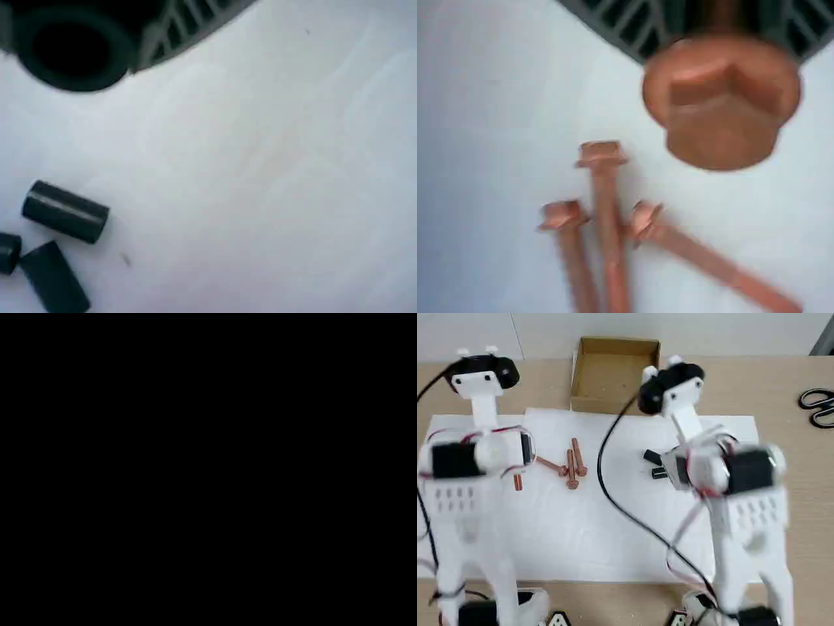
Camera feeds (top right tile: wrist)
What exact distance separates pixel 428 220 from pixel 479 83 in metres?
0.115

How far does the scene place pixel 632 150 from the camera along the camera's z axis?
11.06 inches

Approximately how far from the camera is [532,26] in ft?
0.877

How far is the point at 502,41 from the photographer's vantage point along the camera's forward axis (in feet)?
0.877

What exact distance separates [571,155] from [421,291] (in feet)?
0.527

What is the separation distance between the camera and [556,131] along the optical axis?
0.908 feet

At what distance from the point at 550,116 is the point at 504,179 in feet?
0.205

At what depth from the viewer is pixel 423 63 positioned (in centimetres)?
26.3

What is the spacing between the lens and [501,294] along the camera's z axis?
28.1 centimetres

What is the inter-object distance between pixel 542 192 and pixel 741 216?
6.56 inches

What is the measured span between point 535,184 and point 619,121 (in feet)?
0.277

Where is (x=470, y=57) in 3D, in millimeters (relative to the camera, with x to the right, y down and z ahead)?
(-120, -77, 266)

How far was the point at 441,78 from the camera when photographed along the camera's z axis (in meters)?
0.265

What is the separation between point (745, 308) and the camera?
0.976ft

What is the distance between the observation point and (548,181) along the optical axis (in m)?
0.279

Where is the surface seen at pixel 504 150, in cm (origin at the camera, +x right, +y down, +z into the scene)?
(-9.6, -0.5, 27.4)

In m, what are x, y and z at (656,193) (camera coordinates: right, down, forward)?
(0.025, 0.030, 0.285)

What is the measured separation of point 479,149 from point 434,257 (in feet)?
0.304
